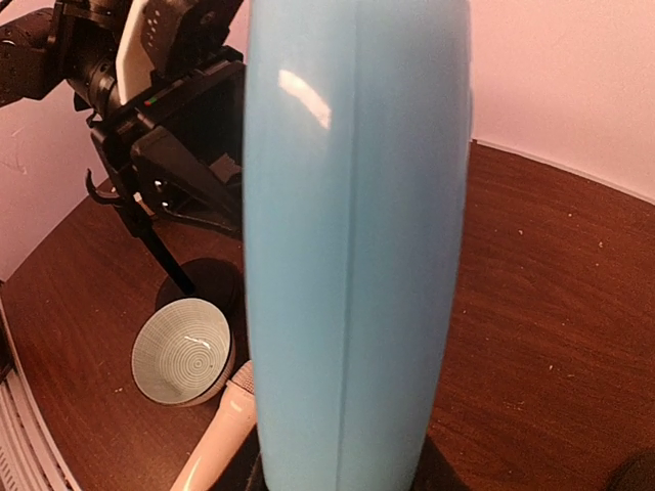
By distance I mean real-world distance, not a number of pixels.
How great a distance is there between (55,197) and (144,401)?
1.903ft

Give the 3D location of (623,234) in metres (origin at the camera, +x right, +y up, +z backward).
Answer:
(0.386, 0.011, -0.347)

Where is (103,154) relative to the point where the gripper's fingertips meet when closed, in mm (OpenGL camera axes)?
(-117, 99, -53)

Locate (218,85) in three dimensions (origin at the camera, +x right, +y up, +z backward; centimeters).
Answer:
(-6.1, 8.4, -16.5)

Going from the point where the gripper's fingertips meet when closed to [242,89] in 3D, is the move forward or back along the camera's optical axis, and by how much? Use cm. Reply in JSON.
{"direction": "forward", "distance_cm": 8.4}

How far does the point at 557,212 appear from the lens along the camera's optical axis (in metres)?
0.392

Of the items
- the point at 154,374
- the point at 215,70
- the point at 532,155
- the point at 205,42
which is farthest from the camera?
the point at 532,155

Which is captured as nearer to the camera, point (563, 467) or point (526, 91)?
point (563, 467)

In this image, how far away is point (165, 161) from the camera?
145mm

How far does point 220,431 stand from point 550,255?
389 mm

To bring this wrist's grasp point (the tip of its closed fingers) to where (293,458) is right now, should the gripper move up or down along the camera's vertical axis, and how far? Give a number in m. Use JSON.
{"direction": "up", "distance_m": 0.017}

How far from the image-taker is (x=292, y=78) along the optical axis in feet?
0.130

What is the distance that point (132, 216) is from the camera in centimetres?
27.5

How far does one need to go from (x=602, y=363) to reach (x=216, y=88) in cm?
39.8

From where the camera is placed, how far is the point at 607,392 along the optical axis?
0.239m

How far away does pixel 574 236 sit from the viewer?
0.363 meters

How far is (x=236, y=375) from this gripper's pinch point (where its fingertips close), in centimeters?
20.7

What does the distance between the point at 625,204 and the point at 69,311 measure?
2.776 ft

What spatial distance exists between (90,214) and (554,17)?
85.1 centimetres

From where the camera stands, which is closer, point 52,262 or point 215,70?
point 215,70

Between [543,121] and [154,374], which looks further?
[543,121]

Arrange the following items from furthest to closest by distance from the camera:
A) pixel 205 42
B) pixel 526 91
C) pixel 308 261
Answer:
pixel 526 91 > pixel 205 42 > pixel 308 261

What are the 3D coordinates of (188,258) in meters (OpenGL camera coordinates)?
(-0.196, -0.021, -0.446)

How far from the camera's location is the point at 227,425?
0.251 metres

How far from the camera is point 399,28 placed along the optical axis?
36 mm

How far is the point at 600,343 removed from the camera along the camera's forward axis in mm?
272

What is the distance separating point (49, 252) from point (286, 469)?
72.6 centimetres
